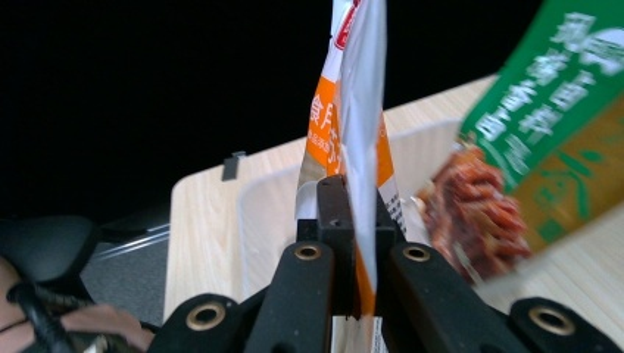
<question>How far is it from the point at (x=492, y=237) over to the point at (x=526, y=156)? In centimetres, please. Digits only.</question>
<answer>6.2</answer>
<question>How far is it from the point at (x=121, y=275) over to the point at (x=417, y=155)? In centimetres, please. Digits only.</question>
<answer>125.6</answer>
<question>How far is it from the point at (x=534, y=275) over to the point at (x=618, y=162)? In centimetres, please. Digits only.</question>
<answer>15.2</answer>
